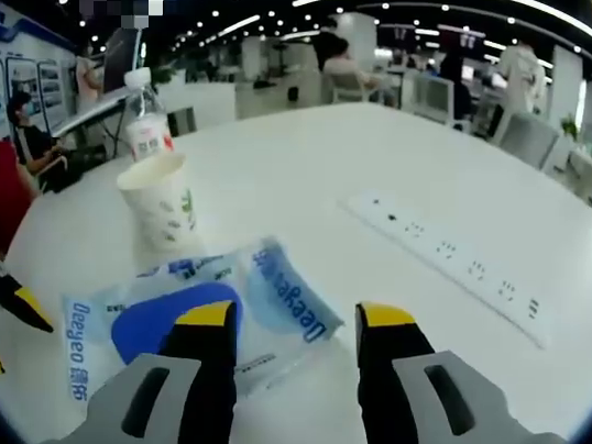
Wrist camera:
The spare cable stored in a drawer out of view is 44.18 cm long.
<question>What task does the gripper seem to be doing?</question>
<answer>Reaching to pick up a packet</answer>
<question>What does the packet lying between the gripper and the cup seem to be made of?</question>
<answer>Thin plastic film</answer>
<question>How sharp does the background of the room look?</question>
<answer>Somewhat blurry</answer>
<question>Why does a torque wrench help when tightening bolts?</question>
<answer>It lets you tighten a bolt to a set torque, so it is neither too loose nor too tight.</answer>
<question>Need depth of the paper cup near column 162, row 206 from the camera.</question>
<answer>168 mm</answer>
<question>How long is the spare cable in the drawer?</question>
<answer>The spare cable is 44.18 cm long.</answer>
